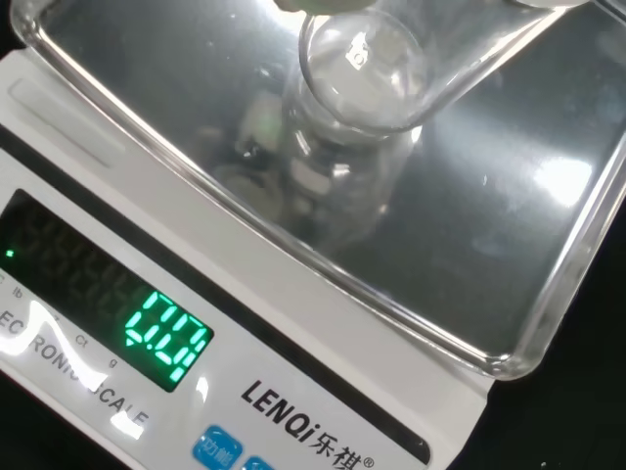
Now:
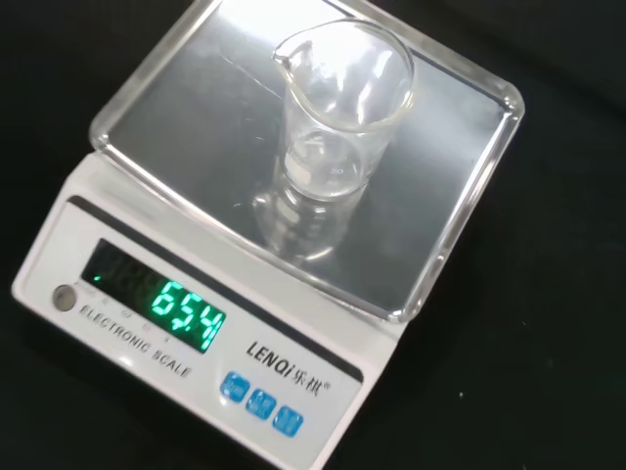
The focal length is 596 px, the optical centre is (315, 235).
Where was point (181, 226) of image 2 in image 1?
[152, 182]
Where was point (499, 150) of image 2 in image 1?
out of view
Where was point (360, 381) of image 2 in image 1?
[424, 461]
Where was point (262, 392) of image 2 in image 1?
[261, 462]
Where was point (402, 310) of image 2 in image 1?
[512, 354]
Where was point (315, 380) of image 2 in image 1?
[350, 452]
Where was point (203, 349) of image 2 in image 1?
[172, 382]
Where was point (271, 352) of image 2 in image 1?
[282, 399]
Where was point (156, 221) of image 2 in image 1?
[110, 170]
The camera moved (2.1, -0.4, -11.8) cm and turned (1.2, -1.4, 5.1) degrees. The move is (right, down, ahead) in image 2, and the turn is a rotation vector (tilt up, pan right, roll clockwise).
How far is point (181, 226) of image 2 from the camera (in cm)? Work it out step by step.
In image 1: (152, 182)
Lens distortion: small
Corrected for the turn = (152, 182) rotated by (-1.2, 1.4, -5.1) degrees = (164, 209)
Parallax in x = 164 - 181 = -17 px
Pixels from centre = 164 - 315 = -151 px
Depth = (focal length * move right - pixels from centre * move ahead) / parallax = (596 * 2.1 - (-151) * (-11.8)) / (-17) = (1251.6 - 1781.8) / (-17) = -530.2 / (-17) = 31.2 cm
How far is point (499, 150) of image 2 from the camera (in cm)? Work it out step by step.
In image 1: out of view, so can't triangulate
Depth by eye: about 32.4 cm
